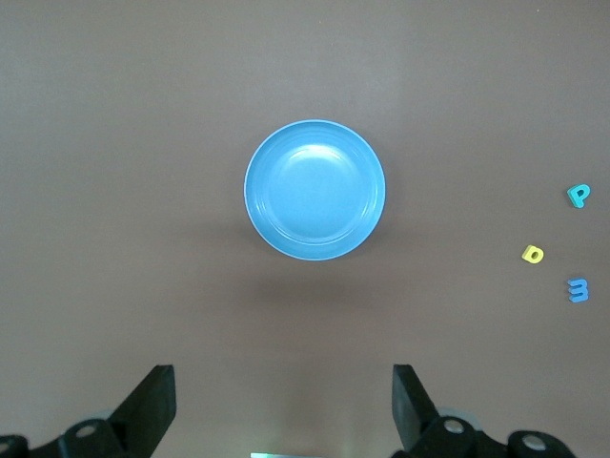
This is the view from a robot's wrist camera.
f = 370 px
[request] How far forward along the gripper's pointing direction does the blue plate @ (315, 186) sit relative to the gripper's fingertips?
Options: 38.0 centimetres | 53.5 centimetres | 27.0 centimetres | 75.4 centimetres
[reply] 38.0 centimetres
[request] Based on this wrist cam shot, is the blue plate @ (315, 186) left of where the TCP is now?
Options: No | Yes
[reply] No
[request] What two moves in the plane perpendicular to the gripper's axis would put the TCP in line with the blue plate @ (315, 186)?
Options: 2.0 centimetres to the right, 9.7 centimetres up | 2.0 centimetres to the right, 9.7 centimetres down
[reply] 2.0 centimetres to the right, 9.7 centimetres up
